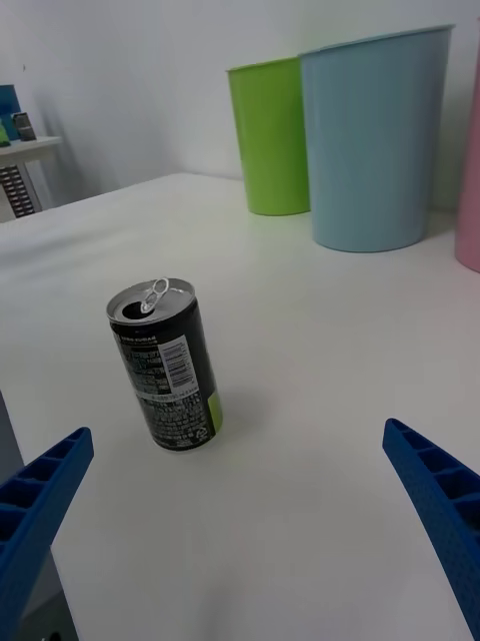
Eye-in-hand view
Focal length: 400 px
[request] Tell me how far into the scene the can located at (160, 337) sits, measured from the camera. In cm, please. Don't use digits.
[reply] twenty-one centimetres
[request] check: width of the can located at (160, 337) < 10 centimetres?
[reply] yes
